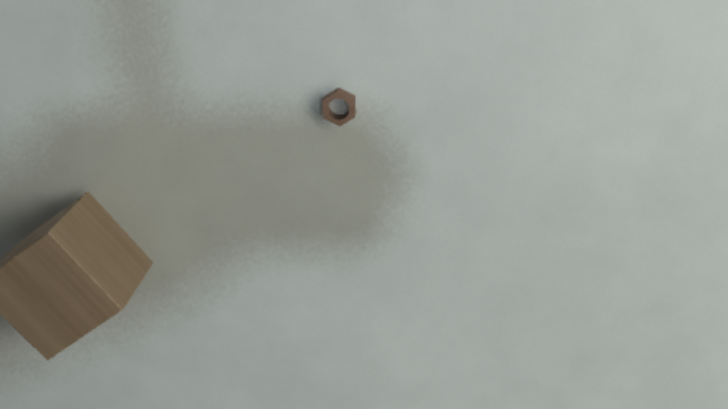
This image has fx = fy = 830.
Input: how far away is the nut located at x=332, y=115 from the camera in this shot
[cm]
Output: Its depth is about 34.1 centimeters.
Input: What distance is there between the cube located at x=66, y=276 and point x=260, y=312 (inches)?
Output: 3.5 inches or so.
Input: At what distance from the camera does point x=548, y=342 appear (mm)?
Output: That's 382 millimeters.
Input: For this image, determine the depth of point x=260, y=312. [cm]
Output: Maybe 38.4 centimeters.
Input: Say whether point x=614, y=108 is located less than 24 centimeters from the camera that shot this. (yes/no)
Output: No
